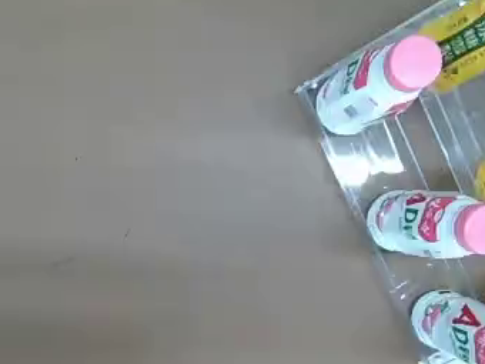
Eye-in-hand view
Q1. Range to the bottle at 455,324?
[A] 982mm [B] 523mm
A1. [B]

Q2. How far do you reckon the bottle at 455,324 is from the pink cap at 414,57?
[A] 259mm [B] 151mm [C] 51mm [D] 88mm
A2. [A]

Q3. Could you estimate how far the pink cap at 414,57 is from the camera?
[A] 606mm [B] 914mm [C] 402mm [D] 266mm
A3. [C]

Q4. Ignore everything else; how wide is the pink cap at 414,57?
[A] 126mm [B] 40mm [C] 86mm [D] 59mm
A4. [B]

